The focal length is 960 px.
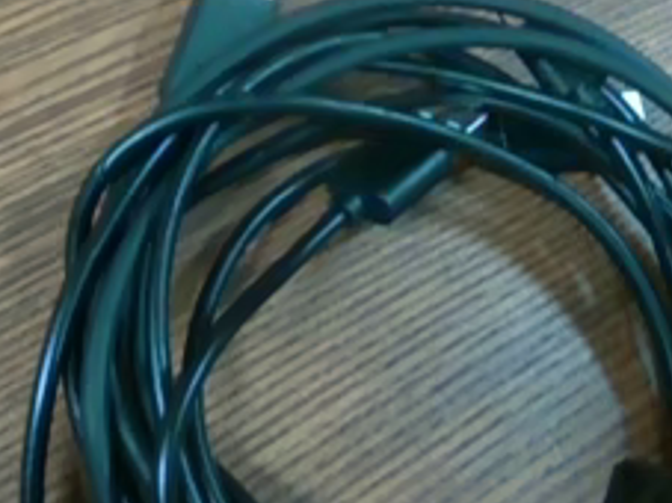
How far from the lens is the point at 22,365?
0.15m

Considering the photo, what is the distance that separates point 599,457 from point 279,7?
0.319 feet

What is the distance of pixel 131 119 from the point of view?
164mm

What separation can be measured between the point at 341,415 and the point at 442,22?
0.227 feet

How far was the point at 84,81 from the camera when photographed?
164mm

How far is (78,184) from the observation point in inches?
6.21

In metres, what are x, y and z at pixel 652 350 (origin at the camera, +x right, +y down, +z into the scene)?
(0.054, 0.017, 0.174)

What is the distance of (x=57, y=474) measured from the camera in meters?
0.14

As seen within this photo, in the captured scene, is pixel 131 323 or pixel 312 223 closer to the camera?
pixel 131 323

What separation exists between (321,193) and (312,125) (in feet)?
0.04

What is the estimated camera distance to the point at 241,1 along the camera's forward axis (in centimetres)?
16.3

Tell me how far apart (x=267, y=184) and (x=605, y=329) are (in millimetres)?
65

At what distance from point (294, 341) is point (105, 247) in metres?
0.04

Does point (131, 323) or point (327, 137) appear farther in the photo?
point (327, 137)

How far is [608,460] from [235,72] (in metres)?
0.09

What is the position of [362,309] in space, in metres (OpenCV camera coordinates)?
(0.004, 0.009, 0.164)

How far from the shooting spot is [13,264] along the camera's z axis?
0.494 feet

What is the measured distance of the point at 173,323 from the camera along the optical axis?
0.15 metres

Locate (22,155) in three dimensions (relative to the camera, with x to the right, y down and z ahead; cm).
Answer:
(-5.3, -1.6, 15.7)

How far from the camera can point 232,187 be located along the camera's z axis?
6.42 inches
